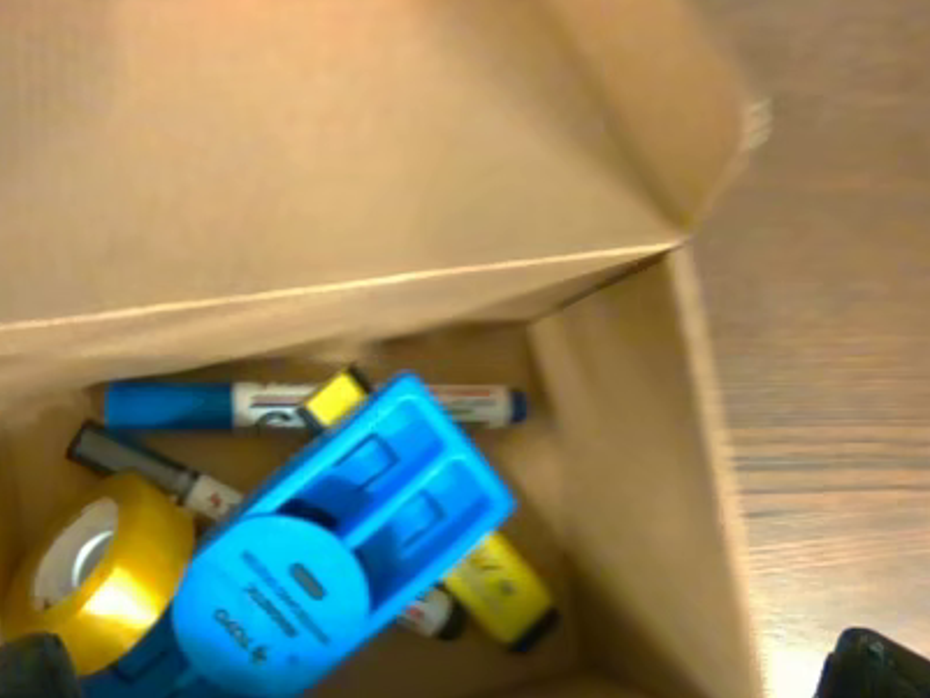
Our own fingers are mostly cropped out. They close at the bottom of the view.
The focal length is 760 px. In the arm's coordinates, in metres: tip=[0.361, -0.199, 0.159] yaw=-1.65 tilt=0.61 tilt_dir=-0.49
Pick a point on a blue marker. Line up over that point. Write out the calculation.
Blue marker: at (151, 404)
Where the gripper would land: (335, 565)
Gap right in the image ≈ -0.053 m
Gap up in the image ≈ 0.046 m
Image right, in the arm's axes = (cos(yaw), sin(yaw)) = (cos(-1.65), sin(-1.65)) = (-0.079, -0.997)
Image up, in the arm's axes = (-sin(yaw), cos(yaw)) = (0.997, -0.079)
Move = gap right * image right + gap up * image up = -0.053 * (-0.079, -0.997) + 0.046 * (0.997, -0.079) = (0.050, 0.049) m
New position = tip + move = (0.361, -0.199) + (0.050, 0.049) = (0.411, -0.150) m
Distance to move = sqrt(0.050^2 + 0.049^2) = 0.070 m
Lined up already (within 0.02 m)? 0.070 >= 0.02, so no
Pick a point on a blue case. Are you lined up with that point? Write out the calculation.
Blue case: at (383, 504)
Where the gripper would land: (335, 565)
Gap right in the image ≈ 0.014 m
Gap up in the image ≈ 0.017 m
Image right, in the arm's axes = (cos(yaw), sin(yaw)) = (cos(-1.65), sin(-1.65)) = (-0.079, -0.997)
Image up, in the arm's axes = (-sin(yaw), cos(yaw)) = (0.997, -0.079)
Move = gap right * image right + gap up * image up = 0.014 * (-0.079, -0.997) + 0.017 * (0.997, -0.079) = (0.016, -0.015) m
New position = tip + move = (0.361, -0.199) + (0.016, -0.015) = (0.377, -0.214) m
Distance to move = sqrt(0.016^2 + (-0.015)^2) = 0.022 m
Lined up (within 0.02 m)? 0.022 >= 0.02, so no
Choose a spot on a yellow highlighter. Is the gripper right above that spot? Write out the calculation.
Yellow highlighter: at (495, 585)
Where the gripper would land: (335, 565)
Gap right in the image ≈ 0.057 m
Gap up in the image ≈ -0.012 m
Image right, in the arm's axes = (cos(yaw), sin(yaw)) = (cos(-1.65), sin(-1.65)) = (-0.079, -0.997)
Image up, in the arm's axes = (-sin(yaw), cos(yaw)) = (0.997, -0.079)
Move = gap right * image right + gap up * image up = 0.057 * (-0.079, -0.997) + (-0.012) * (0.997, -0.079) = (-0.016, -0.056) m
New position = tip + move = (0.361, -0.199) + (-0.016, -0.056) = (0.345, -0.255) m
Distance to move = sqrt((-0.016)^2 + (-0.056)^2) = 0.058 m
Lined up (within 0.02 m)? 0.058 >= 0.02, so no
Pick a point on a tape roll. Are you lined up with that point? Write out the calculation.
Tape roll: at (93, 585)
Where the gripper would land: (335, 565)
Gap right in the image ≈ -0.061 m
Gap up in the image ≈ -0.003 m
Image right, in the arm's axes = (cos(yaw), sin(yaw)) = (cos(-1.65), sin(-1.65)) = (-0.079, -0.997)
Image up, in the arm's axes = (-sin(yaw), cos(yaw)) = (0.997, -0.079)
Move = gap right * image right + gap up * image up = -0.061 * (-0.079, -0.997) + (-0.003) * (0.997, -0.079) = (0.002, 0.061) m
New position = tip + move = (0.361, -0.199) + (0.002, 0.061) = (0.363, -0.138) m
Distance to move = sqrt(0.002^2 + 0.061^2) = 0.061 m
Lined up (within 0.02 m)? 0.061 >= 0.02, so no
